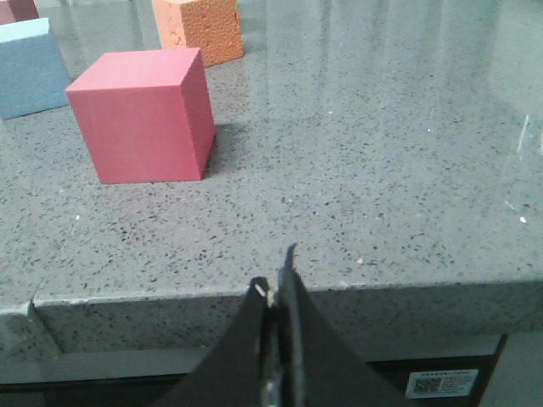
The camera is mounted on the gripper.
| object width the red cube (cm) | 8.1 |
